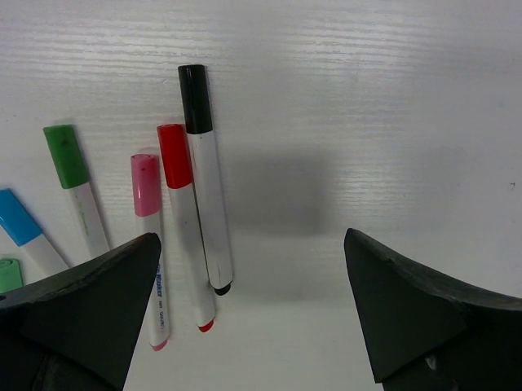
**Question:** How wide is the pink cap at (143, 164) where the fingers would close on it, in mm? Roughly is fine. Answer in JSON.
**Answer:** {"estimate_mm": 13}

**Question:** Would you mind estimating how wide the black cap at (192, 75) is, in mm? Roughly is fine. Answer in JSON.
**Answer:** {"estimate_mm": 12}

**Question:** I need the length of the black cap at (192, 75). Report lengths in mm. Roughly is fine. Answer in JSON.
**Answer:** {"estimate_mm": 31}

**Question:** Along its longest axis, how long is the red cap at (171, 134), in mm? Roughly is fine. Answer in JSON.
**Answer:** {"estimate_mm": 32}

**Question:** Report the longest visible dimension of the pink cap at (143, 164). Report lengths in mm. Roughly is fine. Answer in JSON.
**Answer:** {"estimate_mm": 32}

**Question:** How wide does the red cap at (171, 134) measure, in mm? Roughly is fine. Answer in JSON.
**Answer:** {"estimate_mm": 12}

